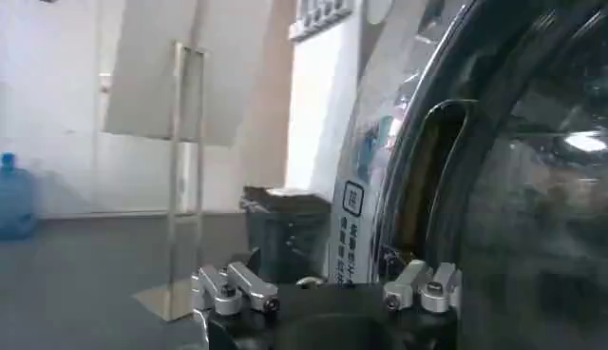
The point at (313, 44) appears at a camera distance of 1890 mm.
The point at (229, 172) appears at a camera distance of 3111 mm.
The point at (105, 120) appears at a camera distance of 1093 mm.
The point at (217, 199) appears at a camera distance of 3072 mm.
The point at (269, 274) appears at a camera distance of 1533 mm.
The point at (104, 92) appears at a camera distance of 2559 mm.
